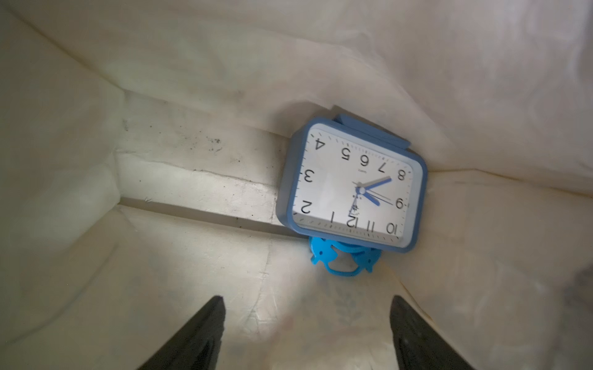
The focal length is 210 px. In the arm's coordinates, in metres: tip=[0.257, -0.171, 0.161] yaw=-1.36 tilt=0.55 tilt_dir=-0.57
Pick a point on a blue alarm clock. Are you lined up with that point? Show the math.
Blue alarm clock: pixel (351, 189)
Spot straight below the gripper: (250, 223)
Gap right in the image ≈ 0.086 m
Gap up in the image ≈ 0.040 m
Image right, in the arm's axes = (cos(yaw), sin(yaw)) = (cos(-1.36), sin(-1.36)) = (0.209, -0.978)
Image up, in the arm's axes = (-sin(yaw), cos(yaw)) = (0.978, 0.209)
Move = gap right × image right + gap up × image up = 0.086 × (0.209, -0.978) + 0.040 × (0.978, 0.209) = (0.057, -0.076) m
Goal = tip + move = (0.257, -0.171) + (0.057, -0.076) = (0.314, -0.247) m
Distance to move = √(0.057² + (-0.076)²) = 0.095 m
Lined up (within 0.02 m)? 0.095 ≥ 0.02, so no
